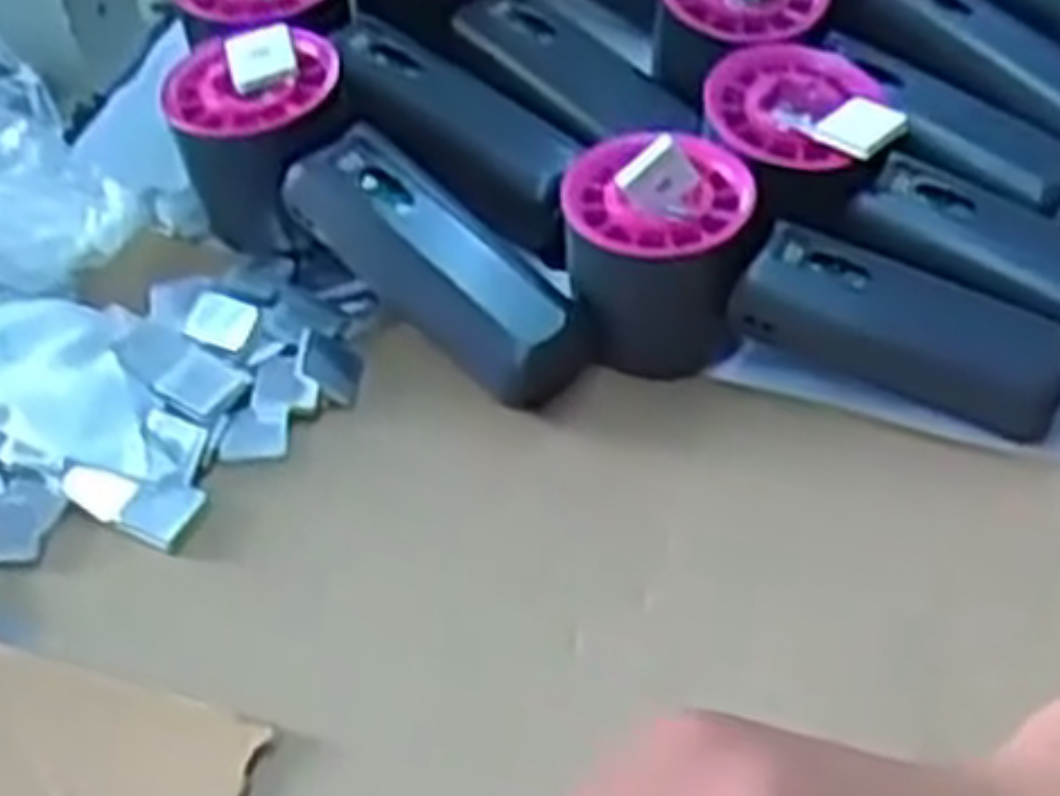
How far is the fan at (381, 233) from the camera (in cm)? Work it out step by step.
Opposite edges: (195, 46), (536, 409)
Physical size ≈ 15.7 cm
Size in pixels = √((536 − 195)² + (409 − 46)²) = 498 px
Focal length ≈ 1710 px
Distance from the camera = focal length × physical size / size in pixels = 1710 × 15.7 / 498 = 53.9 cm
